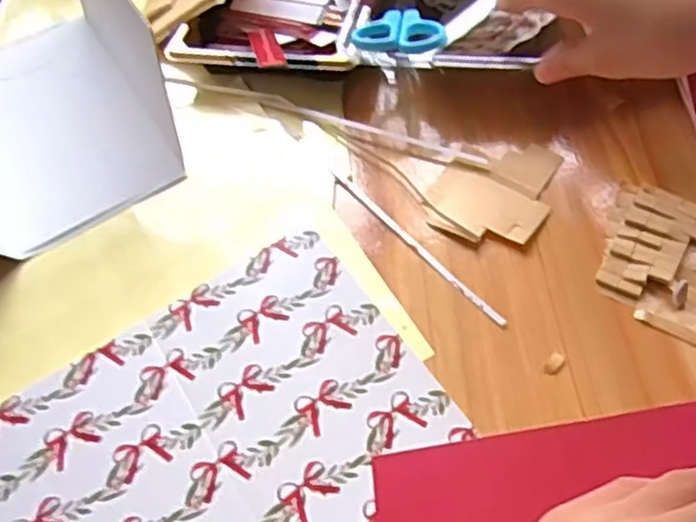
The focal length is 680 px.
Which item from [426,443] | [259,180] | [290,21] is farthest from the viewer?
[290,21]

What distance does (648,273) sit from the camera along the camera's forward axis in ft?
0.946

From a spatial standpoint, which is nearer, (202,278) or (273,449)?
(273,449)

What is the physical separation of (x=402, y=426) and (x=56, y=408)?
5.74 inches

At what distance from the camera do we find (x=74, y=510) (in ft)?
0.944

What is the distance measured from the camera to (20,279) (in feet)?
1.164

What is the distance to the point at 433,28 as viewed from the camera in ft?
1.192

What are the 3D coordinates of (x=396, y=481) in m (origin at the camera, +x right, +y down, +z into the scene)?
(0.020, 0.084, 0.268)

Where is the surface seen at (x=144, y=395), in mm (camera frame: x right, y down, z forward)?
(-83, 55, 310)

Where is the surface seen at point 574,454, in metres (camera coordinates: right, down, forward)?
(0.088, 0.075, 0.260)

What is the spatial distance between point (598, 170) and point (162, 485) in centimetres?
24.1

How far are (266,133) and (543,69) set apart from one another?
0.164 m

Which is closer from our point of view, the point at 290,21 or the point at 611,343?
the point at 611,343

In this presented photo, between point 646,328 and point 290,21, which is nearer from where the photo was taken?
point 646,328

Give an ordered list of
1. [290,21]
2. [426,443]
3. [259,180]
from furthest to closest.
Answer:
[290,21] → [259,180] → [426,443]

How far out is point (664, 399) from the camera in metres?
0.263

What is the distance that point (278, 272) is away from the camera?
0.332 metres

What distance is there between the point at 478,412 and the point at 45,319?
201 mm

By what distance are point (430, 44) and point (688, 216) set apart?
16.1 centimetres

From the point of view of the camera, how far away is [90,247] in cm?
36.2

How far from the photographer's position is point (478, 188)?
336mm

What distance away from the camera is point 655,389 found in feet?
0.872

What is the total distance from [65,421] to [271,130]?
0.174 metres
